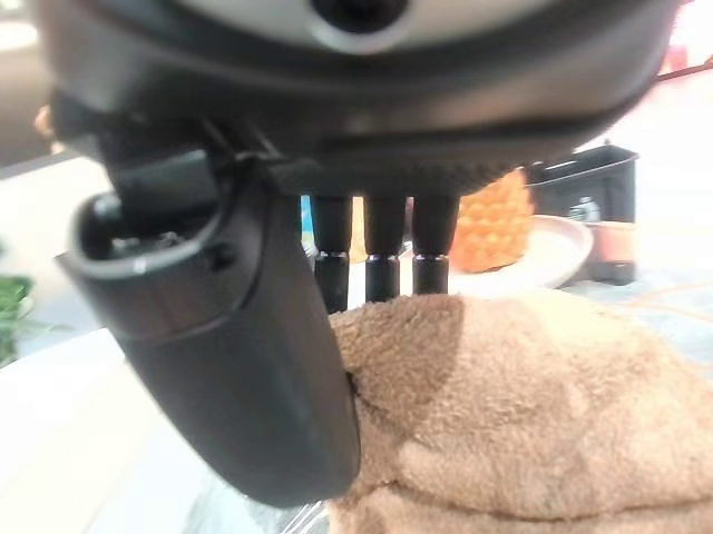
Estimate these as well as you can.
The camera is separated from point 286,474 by 2.6 in.
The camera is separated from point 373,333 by 3.4 in.
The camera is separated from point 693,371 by 3.3 in.
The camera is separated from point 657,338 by 3.4 in.
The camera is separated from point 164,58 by 1.6 in.
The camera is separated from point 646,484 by 2.8 in.
